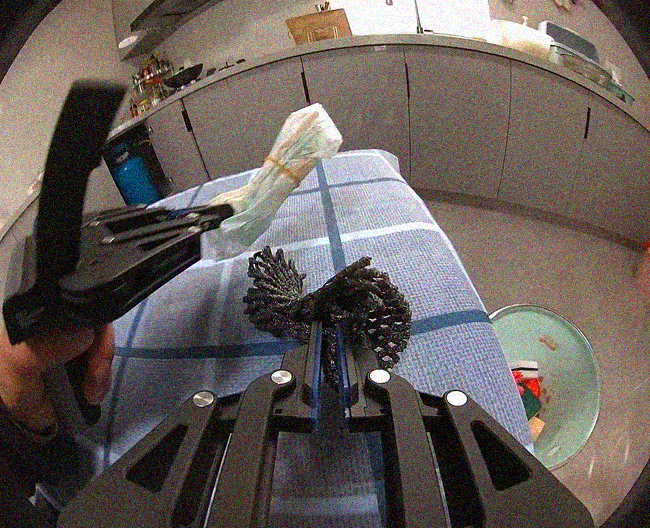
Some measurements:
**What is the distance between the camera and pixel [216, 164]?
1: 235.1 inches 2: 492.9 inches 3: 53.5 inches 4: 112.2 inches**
3: 53.5 inches

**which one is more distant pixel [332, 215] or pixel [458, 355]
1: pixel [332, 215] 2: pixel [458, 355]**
1: pixel [332, 215]

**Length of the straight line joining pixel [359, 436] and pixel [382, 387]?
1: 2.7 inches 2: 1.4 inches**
1: 2.7 inches

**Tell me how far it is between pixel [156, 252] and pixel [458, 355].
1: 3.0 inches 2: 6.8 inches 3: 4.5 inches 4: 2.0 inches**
2: 6.8 inches

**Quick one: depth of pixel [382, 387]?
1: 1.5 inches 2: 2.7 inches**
2: 2.7 inches

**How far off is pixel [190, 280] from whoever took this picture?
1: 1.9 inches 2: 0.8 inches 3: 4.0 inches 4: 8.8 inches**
4: 8.8 inches

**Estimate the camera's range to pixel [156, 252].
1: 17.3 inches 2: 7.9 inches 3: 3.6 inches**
3: 3.6 inches

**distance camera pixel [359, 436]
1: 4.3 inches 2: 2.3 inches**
1: 4.3 inches

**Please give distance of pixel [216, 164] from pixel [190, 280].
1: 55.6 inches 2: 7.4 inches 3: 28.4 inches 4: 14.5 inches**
1: 55.6 inches

